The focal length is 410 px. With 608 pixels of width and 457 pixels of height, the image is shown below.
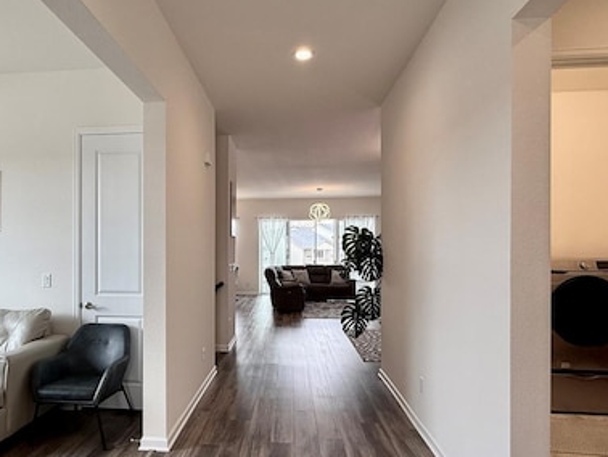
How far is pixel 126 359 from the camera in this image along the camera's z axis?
2880 mm

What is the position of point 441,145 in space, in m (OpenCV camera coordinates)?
(0.82, -0.50, 2.77)

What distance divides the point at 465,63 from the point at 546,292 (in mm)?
1276

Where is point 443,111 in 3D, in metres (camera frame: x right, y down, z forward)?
(0.82, -0.71, 2.76)

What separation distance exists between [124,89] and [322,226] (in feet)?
31.8

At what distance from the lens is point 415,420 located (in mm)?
3174

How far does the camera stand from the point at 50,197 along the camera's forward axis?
3305 millimetres

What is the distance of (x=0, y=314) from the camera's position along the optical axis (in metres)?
2.98

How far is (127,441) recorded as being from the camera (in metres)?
2.67

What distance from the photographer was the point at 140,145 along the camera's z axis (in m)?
3.36

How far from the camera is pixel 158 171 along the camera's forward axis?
2684 mm

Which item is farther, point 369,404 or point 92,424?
point 369,404

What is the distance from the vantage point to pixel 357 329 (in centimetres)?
439

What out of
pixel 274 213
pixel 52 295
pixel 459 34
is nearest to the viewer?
pixel 459 34

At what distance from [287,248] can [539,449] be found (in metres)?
11.0

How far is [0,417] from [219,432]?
1494 mm

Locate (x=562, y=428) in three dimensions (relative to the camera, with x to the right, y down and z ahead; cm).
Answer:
(165, 133, 294)

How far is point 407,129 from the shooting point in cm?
358

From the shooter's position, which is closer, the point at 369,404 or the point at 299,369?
the point at 369,404

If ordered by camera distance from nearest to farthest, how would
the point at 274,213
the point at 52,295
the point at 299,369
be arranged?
the point at 52,295, the point at 299,369, the point at 274,213

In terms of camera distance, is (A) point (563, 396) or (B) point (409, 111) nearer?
(A) point (563, 396)

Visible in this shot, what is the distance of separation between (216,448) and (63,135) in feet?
9.32

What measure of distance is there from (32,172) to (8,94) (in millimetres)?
742
